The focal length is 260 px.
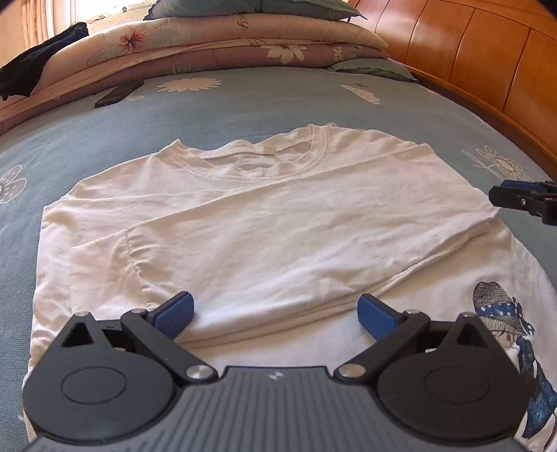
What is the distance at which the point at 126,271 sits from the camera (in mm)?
151

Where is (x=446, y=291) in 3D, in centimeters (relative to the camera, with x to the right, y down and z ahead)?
(13.1, 4.3, 16.4)

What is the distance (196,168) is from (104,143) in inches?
6.88

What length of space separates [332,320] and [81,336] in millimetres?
132

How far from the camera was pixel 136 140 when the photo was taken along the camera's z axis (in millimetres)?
292

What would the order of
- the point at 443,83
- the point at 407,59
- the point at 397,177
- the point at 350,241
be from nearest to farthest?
1. the point at 350,241
2. the point at 397,177
3. the point at 443,83
4. the point at 407,59

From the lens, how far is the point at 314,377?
5.5 cm

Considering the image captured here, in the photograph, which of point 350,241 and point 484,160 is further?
point 484,160

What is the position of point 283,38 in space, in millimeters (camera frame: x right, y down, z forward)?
(27, -637, 665)

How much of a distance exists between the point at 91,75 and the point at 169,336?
79.6 centimetres

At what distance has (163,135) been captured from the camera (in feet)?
1.002

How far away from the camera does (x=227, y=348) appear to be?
132 millimetres

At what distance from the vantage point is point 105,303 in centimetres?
13.2

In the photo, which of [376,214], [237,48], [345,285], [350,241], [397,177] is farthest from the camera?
[237,48]

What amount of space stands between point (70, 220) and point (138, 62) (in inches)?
24.91

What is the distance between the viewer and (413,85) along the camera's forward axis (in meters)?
0.792

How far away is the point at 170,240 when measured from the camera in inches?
7.02

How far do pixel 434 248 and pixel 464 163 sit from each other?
26.7 centimetres

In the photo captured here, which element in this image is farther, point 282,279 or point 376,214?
point 376,214

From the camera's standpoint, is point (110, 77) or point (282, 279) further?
point (110, 77)

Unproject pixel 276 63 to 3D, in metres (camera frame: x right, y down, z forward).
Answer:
(0.003, -0.548, 0.699)

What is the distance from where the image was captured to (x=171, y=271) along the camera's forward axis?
6.29 inches

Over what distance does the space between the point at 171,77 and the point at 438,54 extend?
0.988 metres
